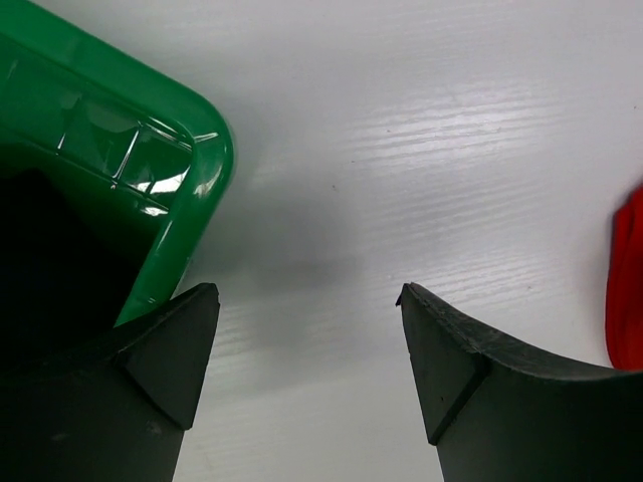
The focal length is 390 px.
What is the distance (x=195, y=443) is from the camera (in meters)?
0.20

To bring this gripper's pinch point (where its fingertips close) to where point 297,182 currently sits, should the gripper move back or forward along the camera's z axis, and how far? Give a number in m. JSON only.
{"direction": "forward", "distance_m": 0.025}

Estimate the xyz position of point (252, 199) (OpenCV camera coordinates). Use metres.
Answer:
(-0.032, -0.021, 0.174)

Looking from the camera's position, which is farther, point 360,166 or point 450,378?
point 360,166

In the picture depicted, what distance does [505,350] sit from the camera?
8.1 cm

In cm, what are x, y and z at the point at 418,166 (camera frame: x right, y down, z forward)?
(4.2, -3.6, 17.7)

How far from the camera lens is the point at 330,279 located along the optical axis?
186 millimetres

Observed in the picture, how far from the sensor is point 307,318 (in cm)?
19.0

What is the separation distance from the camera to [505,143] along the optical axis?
178mm

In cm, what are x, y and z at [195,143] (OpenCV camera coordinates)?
(-3.7, -3.0, 11.3)

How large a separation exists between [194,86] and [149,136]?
0.091 ft

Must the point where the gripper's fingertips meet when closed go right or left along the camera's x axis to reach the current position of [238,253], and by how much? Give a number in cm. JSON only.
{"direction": "left", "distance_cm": 3.3}

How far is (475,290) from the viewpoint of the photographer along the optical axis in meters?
0.19

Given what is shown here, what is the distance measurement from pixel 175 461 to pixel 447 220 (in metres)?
0.14

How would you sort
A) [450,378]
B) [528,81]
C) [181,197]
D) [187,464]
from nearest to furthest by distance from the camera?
[450,378]
[181,197]
[528,81]
[187,464]

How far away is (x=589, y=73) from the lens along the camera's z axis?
17.4 cm

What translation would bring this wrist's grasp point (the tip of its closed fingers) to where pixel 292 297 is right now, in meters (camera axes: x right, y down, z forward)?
(-0.009, 0.008, 0.037)

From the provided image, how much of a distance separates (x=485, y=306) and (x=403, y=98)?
108 millimetres

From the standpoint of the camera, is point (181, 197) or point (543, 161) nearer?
point (181, 197)

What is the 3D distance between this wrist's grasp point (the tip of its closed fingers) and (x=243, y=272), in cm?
4.5

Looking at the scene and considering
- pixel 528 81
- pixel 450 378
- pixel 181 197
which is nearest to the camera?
pixel 450 378

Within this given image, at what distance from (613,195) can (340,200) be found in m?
0.13

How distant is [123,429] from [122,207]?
10.7 centimetres

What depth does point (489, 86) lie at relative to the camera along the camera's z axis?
0.562 feet

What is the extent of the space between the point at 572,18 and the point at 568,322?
0.14 meters

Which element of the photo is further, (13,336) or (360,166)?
(360,166)

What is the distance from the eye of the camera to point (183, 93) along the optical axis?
110 mm
